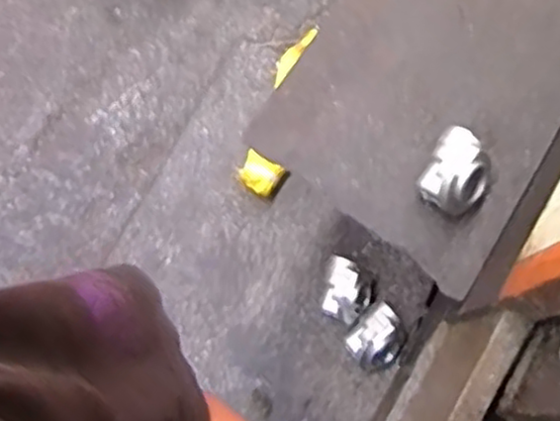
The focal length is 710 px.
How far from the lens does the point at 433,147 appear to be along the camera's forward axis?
1151 millimetres

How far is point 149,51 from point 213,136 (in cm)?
35.9

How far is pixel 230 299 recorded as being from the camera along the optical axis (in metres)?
1.417

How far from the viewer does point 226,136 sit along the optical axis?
1513 millimetres

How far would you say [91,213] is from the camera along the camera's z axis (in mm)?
1606

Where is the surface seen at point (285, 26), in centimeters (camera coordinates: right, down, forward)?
(1.4, -45.5, 173.3)

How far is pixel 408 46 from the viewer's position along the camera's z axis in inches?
47.91

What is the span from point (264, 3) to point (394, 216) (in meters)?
0.872

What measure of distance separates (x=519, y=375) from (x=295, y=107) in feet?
1.791

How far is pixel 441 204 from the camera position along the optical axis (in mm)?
1092

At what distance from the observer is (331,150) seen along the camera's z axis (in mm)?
1105

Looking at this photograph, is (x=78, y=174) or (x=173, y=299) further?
(x=78, y=174)

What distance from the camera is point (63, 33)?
1.696 meters

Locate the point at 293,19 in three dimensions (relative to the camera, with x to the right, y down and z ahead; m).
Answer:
(0.034, -0.479, 1.761)

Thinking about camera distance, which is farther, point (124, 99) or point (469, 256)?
point (124, 99)

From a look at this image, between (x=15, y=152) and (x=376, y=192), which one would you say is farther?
(x=15, y=152)

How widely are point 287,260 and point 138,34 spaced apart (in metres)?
0.732

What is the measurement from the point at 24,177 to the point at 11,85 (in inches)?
9.53

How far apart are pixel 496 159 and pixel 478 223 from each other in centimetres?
10.8

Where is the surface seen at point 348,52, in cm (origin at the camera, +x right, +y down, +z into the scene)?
(12.0, -27.4, 122.5)

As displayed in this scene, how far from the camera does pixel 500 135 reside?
3.801ft

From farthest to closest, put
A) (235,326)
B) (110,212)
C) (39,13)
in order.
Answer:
(39,13), (110,212), (235,326)

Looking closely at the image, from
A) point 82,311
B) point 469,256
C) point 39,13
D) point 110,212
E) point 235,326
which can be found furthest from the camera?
point 39,13
